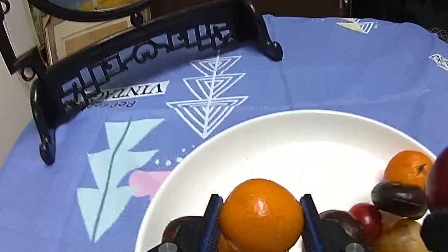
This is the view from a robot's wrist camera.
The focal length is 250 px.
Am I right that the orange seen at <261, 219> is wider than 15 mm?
Yes
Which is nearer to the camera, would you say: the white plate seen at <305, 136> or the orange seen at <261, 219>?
The orange
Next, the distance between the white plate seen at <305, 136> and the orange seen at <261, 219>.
14.3 cm
